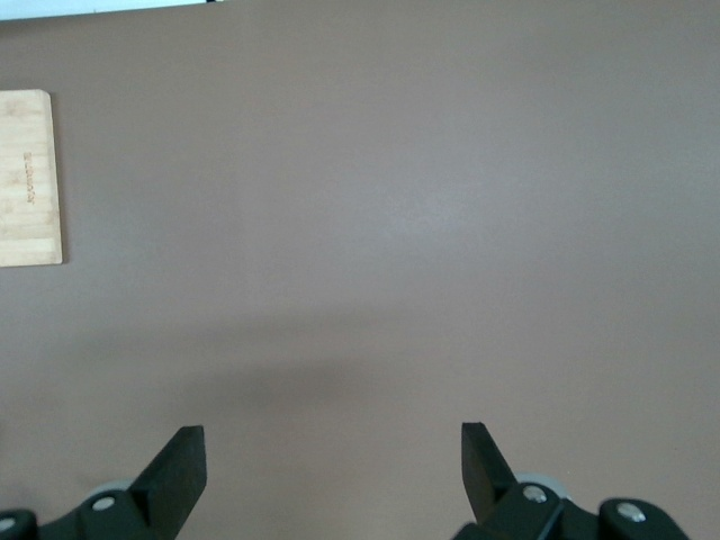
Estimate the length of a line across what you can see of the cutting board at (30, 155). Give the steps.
True size ~ 23.9 cm
Edge pixels: (30, 90), (30, 264)
Size in pixels = 264 - 90 = 174 px
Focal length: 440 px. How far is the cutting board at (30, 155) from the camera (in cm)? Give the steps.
Depth = focal length * true size / size in pixels = 440 * 23.9 / 174 = 60.4 cm
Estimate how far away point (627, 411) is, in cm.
61.4
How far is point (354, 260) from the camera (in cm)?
61.1
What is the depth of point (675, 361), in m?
0.61
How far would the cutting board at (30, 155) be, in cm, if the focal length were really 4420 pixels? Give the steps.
Depth = focal length * true size / size in pixels = 4420 * 23.9 / 174 = 607.1 cm
